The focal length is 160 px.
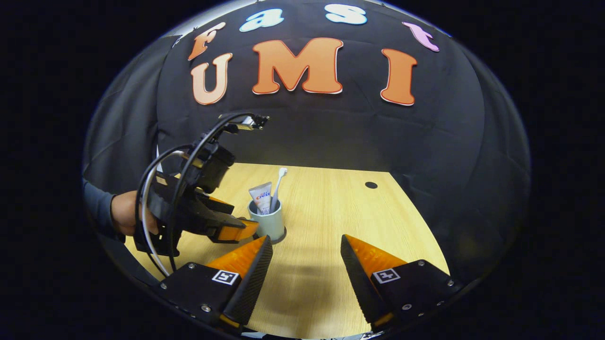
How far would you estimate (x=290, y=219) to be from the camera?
443 mm

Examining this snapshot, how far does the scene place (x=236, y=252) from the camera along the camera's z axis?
0.11m

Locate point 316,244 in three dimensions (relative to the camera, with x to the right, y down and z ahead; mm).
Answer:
(34, 204, 350)

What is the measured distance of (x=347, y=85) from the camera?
0.50 meters

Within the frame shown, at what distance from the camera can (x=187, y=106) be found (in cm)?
67.7

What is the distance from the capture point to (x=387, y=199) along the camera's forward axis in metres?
0.52

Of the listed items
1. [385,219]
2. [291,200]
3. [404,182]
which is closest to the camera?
[385,219]

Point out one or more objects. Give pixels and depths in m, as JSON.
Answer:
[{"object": "desktop", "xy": [331, 208], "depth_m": 0.495}, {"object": "cup", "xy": [269, 222], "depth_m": 0.307}]

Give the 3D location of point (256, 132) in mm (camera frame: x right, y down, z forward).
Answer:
(-234, -233, 713)

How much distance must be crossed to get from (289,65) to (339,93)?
253 mm

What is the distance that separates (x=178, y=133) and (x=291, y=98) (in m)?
0.89

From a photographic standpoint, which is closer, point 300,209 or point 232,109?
point 300,209

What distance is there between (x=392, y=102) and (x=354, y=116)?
189mm

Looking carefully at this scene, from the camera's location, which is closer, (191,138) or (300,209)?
(300,209)

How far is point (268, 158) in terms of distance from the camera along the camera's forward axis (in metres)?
0.79

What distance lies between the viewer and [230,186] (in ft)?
2.13

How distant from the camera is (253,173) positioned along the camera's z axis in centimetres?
76.1

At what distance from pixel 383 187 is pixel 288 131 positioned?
0.52 metres
